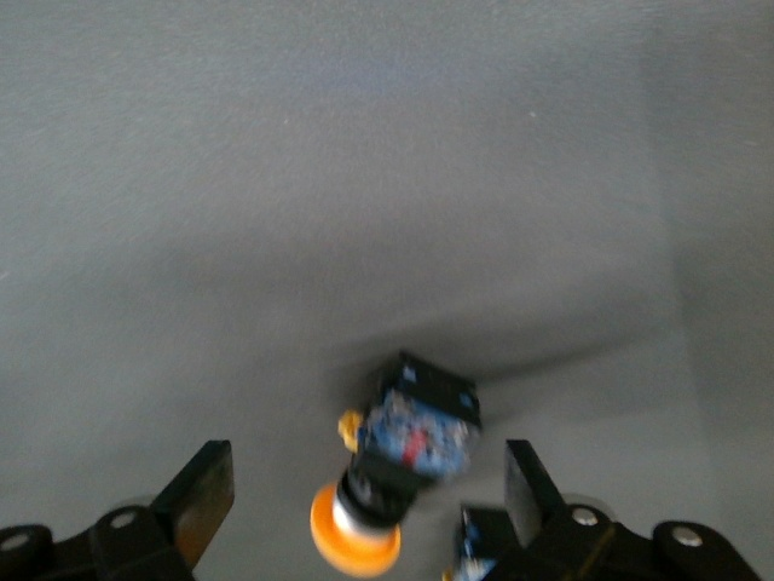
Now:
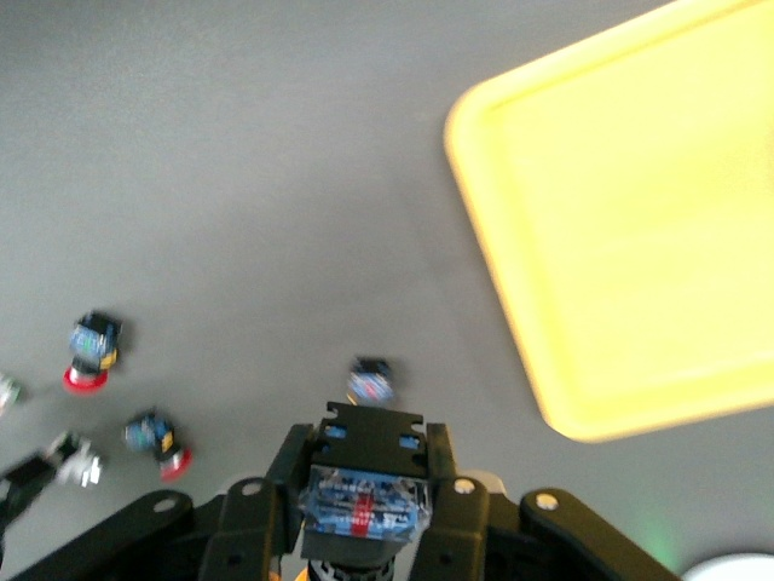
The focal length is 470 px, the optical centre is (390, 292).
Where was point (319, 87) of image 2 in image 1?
out of view
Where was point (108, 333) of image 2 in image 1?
out of view
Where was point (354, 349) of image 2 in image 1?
[473, 493]
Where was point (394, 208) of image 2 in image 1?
[658, 149]
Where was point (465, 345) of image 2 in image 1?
[736, 498]
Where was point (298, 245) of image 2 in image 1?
[376, 242]
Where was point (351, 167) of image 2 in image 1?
[562, 19]
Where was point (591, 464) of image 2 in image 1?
out of view
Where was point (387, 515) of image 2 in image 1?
moved
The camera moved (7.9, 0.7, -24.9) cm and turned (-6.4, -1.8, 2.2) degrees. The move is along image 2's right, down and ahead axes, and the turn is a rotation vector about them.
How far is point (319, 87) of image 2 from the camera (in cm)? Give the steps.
Same point in image 1: out of view, so can't triangulate
Depth by eye ≈ 34.0 cm
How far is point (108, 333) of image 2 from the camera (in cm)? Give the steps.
Same point in image 1: out of view, so can't triangulate
Depth by eye ≈ 45.0 cm
